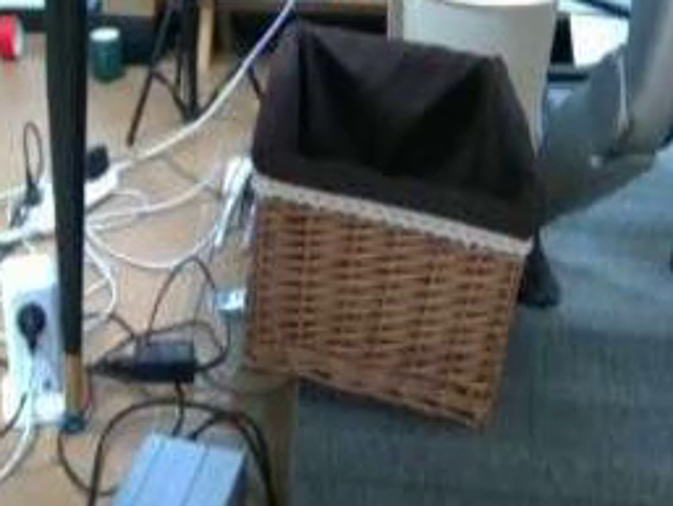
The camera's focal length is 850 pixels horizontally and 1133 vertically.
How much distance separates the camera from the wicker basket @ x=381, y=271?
The camera is 949 mm from the wicker basket @ x=381, y=271.
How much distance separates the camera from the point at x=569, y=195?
The camera is 1138 mm from the point at x=569, y=195.
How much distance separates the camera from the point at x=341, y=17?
The camera is 2380 mm from the point at x=341, y=17.
